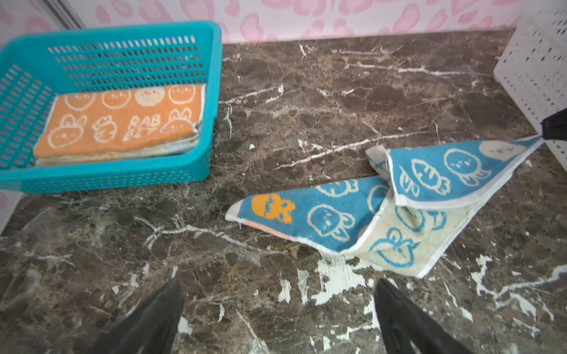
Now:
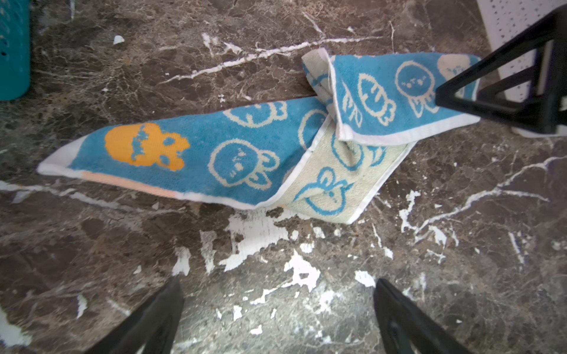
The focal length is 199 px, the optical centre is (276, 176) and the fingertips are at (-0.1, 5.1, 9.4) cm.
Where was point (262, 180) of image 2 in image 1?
[342, 234]
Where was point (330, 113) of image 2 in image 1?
[390, 187]
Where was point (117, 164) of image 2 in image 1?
[258, 217]
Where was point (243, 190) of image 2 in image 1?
[329, 240]
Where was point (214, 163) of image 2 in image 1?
[311, 220]
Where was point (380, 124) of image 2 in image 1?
[438, 194]
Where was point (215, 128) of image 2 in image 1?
[311, 197]
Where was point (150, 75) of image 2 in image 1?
[268, 165]
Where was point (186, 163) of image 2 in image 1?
[293, 219]
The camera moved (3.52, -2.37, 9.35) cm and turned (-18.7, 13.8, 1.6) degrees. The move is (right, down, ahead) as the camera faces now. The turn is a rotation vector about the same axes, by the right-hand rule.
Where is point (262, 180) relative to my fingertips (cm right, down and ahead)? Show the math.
In image 1: (342, 234)
Lens distortion: small
With the camera's turn undone = (342, 234) rotated by (18.7, -13.8, -1.6) degrees = (291, 165)
Parallax in x = 291 − 262 = 29 px
Pixels from centre = 291 − 276 = 15 px
Depth = (focal length × move right − pixels from centre × move ahead) ÷ parallax = (199 × 3.52 − 15 × 9.35) ÷ 29 = (700.48 − 140.25) ÷ 29 = 560.23 ÷ 29 = 19.3 cm
Right of the camera = (x − centre x) × depth ÷ focal length = (262 − 276) × 19.3 ÷ 199 = -1.4 cm
Down from the camera = (y − centre y) × depth ÷ focal length = (180 − 176) × 19.3 ÷ 199 = 0.4 cm
From the fingertips = (right, down, depth) − fingertips = (-1.4, 0.4, 19.3) − (-0.1, 5.1, 9.4) = (-1.3, -4.7, 9.9) cm
Is that point where the fingertips would close? no
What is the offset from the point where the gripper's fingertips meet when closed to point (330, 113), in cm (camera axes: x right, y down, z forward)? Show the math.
In image 1: (390, 187)
Lens distortion: small
With the camera's turn undone = (390, 187) rotated by (18.7, -13.8, -1.6) degrees = (335, 120)
Parallax in y = 120 − 113 = 7 px, too small to triangulate
Depth ≈ 20.0 cm
Right of the camera ≈ 5.5 cm
Down from the camera ≈ -6.0 cm
From the fingertips = (right, down, depth) − fingertips = (5.5, -6.0, 20.0) − (-0.1, 5.1, 9.4) = (5.6, -11.1, 10.6) cm
Is that point where the fingertips would close? no
